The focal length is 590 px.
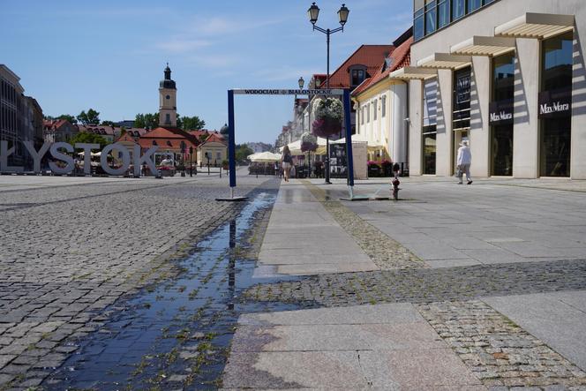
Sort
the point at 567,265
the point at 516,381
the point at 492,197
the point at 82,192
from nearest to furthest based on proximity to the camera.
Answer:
1. the point at 516,381
2. the point at 567,265
3. the point at 492,197
4. the point at 82,192

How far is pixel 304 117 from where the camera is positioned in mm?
42344

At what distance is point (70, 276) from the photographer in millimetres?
5551

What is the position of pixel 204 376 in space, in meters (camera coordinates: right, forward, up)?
(-0.44, 2.89, -0.89)

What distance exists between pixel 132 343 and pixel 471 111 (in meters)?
29.8

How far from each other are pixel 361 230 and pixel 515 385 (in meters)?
6.35

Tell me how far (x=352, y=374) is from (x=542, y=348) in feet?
3.76

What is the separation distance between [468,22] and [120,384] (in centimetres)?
3156

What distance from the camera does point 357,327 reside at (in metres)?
3.71

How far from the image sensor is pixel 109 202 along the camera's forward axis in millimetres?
15820

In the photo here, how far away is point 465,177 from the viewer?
30.5 m

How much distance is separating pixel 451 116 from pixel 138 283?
30.9m

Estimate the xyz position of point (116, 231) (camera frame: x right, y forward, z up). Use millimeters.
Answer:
(-2782, 9250, -572)

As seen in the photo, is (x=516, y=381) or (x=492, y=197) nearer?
(x=516, y=381)

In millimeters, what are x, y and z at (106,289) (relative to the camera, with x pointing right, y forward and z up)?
(-1598, 5012, -801)

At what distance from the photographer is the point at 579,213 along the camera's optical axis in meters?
11.4

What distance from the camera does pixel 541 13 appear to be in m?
22.5

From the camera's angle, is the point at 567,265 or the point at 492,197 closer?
the point at 567,265

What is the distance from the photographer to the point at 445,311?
4.10 m

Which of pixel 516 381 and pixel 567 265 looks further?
pixel 567 265

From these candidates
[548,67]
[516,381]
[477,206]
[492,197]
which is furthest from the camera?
[548,67]

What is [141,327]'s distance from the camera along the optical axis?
3809 mm

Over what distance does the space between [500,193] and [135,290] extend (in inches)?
593
